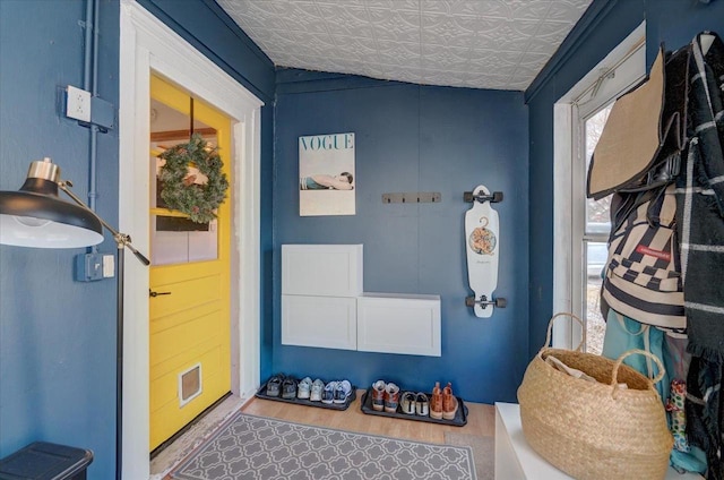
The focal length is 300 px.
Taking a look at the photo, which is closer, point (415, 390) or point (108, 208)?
point (108, 208)

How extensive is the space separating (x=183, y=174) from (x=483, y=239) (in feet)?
6.51

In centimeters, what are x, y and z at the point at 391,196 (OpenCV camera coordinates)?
(23, -34, 233)

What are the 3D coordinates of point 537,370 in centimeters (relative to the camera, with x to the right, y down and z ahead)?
(51, 38, 88)

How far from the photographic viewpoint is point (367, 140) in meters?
2.36

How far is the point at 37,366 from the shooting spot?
1.05m

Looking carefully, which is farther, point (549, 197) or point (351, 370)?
point (351, 370)

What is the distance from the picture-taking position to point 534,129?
2068 millimetres

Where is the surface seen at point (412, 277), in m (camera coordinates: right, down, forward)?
(0.39, 0.29, 2.31)

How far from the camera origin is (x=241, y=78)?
211 cm

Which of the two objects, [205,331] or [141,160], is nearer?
[141,160]

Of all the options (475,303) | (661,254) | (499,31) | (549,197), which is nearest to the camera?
(661,254)

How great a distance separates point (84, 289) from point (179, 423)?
1.10 metres

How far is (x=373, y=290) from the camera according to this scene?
2361 mm

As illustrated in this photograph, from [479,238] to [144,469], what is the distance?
2.30 meters

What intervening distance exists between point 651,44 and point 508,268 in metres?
1.46

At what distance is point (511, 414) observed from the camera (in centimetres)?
108

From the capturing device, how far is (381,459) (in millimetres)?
1665

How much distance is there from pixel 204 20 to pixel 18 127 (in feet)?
3.86

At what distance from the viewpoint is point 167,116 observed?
67.9 inches

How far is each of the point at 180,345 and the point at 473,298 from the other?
1.96 m

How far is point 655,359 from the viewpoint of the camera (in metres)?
0.74

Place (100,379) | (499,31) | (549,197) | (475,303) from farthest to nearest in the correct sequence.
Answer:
(475,303), (549,197), (499,31), (100,379)
